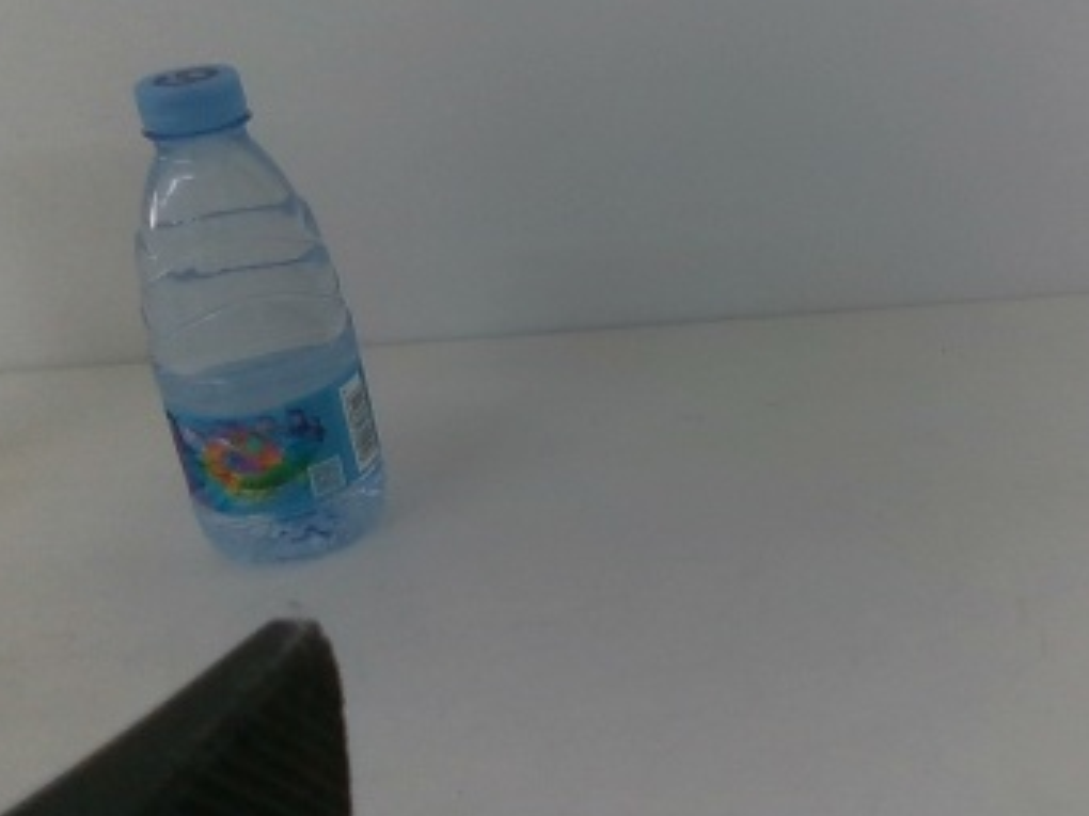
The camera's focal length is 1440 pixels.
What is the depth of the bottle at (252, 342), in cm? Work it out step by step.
Physical size ≈ 16.6 cm
Edge pixels: (192, 69), (300, 554)
Size in the image = √((300 − 192)² + (554 − 69)²) = 497 px
Depth = focal length × physical size / size in the image = 1440 × 16.6 / 497 = 48.1 cm
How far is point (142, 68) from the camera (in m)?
0.617
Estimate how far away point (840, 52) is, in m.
0.605
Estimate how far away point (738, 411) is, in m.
0.582
